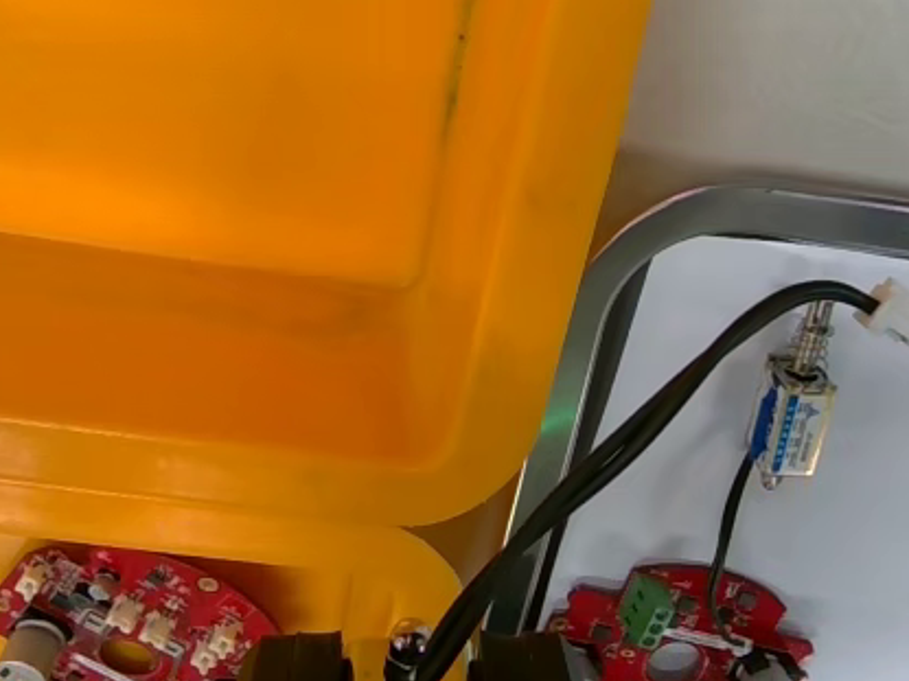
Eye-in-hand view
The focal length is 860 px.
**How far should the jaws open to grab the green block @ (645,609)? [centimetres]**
1.6 centimeters.

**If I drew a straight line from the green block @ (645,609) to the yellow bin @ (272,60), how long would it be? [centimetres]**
19.2 centimeters.

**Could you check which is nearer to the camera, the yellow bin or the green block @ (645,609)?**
The yellow bin.

